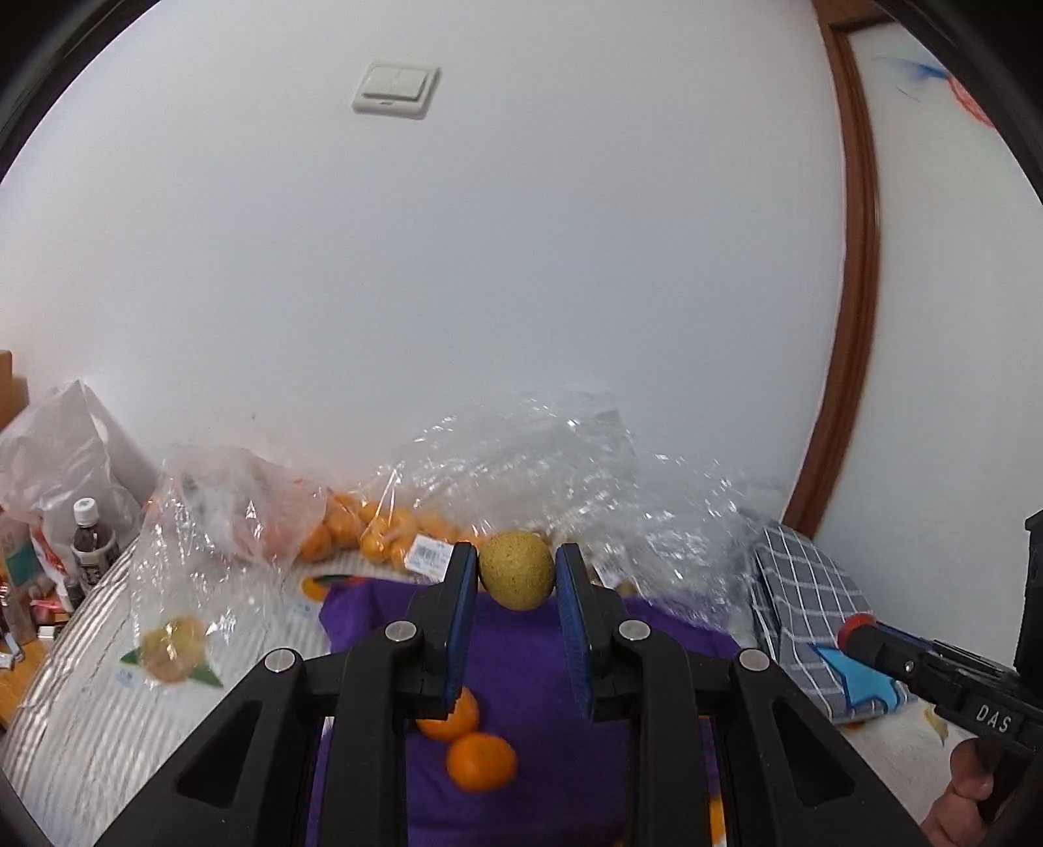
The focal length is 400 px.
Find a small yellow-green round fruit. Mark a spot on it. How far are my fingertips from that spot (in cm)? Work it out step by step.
Where the fingertips would meet: pixel (513, 556), depth ≈ 13.1 cm
Small yellow-green round fruit: pixel (515, 565), depth ≈ 11.1 cm
Forward = object depth − fingertip depth = 11.1 − 13.1 = -2.0 cm
Right of the fingertips ≈ 0.1 cm
Down from the fingertips ≈ -0.2 cm
Distance = √(forward² + right² + down²) = √((-2.0)² + 0.1² + (-0.2)²) = 2.0 cm
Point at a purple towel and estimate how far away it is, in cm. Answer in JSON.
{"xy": [527, 683], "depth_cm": 27.0}
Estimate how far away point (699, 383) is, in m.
0.514
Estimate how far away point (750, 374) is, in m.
0.529
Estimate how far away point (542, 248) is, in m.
0.417
